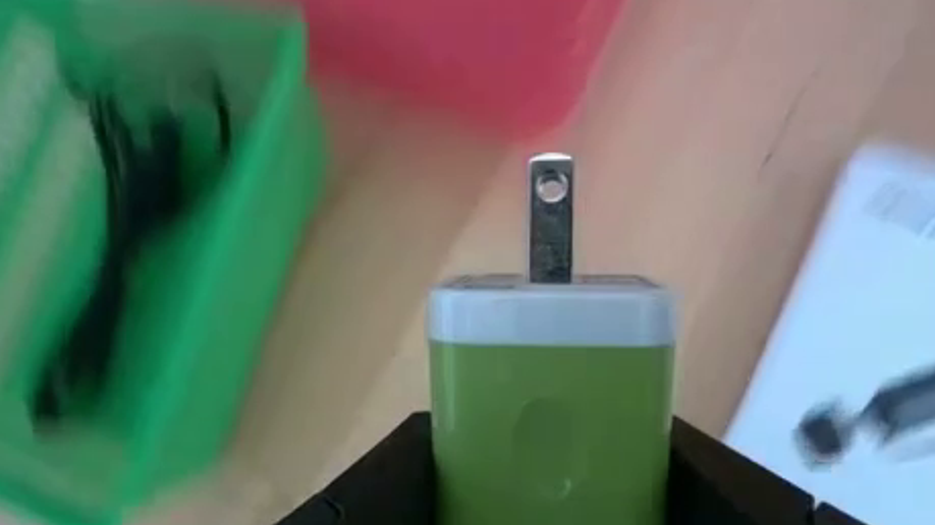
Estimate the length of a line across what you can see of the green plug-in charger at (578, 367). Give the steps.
Actual size ≈ 3.1 cm
Endpoints: (430, 360), (670, 372)
Size in the image = sqrt((670 - 430)^2 + (372 - 360)^2) = 240 px
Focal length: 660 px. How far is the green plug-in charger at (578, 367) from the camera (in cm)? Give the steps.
Depth = focal length * actual size / size in the image = 660 * 3.1 / 240 = 8.5 cm
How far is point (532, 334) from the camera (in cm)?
8.5
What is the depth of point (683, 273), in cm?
20.7
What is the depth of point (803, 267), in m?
0.198
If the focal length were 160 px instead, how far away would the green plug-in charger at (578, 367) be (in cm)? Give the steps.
Depth = focal length * actual size / size in the image = 160 * 3.1 / 240 = 2.1 cm
